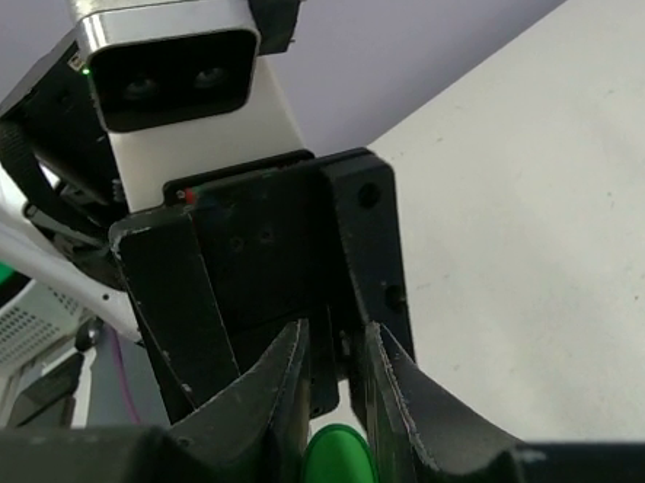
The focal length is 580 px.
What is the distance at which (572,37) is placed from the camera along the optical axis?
0.604 meters

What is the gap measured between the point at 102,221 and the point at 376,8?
1.644 feet

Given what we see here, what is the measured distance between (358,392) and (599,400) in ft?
0.841

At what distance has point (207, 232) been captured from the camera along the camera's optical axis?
0.169 meters

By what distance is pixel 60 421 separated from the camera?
756 mm

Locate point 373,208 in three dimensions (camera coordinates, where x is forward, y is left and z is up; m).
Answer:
(0.172, -0.015, 0.010)

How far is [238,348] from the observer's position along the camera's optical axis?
0.596 feet

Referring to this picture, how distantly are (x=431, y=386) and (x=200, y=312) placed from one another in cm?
8.2

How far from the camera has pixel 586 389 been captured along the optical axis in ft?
1.263

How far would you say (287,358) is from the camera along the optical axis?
109 mm

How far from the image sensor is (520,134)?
1.864 feet

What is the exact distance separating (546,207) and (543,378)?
161mm

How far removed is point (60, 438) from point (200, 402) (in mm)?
131

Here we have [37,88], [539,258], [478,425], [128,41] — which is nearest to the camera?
[478,425]

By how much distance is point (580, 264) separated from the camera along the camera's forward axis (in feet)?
1.453

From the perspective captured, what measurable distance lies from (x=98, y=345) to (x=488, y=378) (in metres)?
0.603

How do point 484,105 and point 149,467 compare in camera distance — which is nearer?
point 149,467

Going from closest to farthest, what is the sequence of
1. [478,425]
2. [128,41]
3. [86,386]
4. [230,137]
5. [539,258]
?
[478,425] < [128,41] < [230,137] < [539,258] < [86,386]

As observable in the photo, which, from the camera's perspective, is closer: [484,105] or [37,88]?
[37,88]

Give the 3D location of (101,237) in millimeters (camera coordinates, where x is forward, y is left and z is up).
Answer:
(281, 107, 2)

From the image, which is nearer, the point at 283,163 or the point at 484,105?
the point at 283,163

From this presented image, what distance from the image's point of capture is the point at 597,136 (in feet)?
1.660

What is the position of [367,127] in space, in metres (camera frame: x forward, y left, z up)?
(0.761, -0.060, 0.152)
